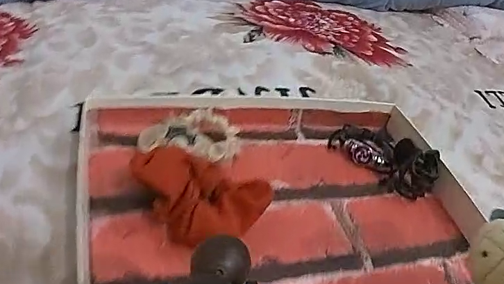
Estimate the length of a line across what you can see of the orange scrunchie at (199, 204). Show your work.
Actual size: about 8.9 cm
Opposite edges: (134, 177), (251, 224)
Size in the image = sqrt((251 - 134)^2 + (224 - 177)^2) = 126 px
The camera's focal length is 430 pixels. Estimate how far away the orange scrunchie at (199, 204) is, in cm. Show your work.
Distance from the camera = focal length * actual size / size in the image = 430 * 8.9 / 126 = 30.4 cm
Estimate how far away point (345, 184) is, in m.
0.375
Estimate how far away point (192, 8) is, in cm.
64.7
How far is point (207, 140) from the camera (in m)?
0.359
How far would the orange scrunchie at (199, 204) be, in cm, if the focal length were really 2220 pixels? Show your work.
Distance from the camera = focal length * actual size / size in the image = 2220 * 8.9 / 126 = 156.8 cm
